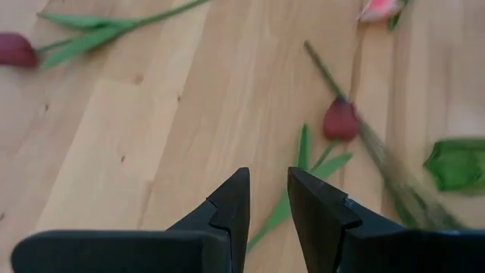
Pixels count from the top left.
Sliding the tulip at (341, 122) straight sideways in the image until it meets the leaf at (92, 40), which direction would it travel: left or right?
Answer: left
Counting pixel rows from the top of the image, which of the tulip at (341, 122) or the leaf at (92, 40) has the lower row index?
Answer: the leaf
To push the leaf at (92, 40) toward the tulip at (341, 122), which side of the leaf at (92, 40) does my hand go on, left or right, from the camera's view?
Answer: left
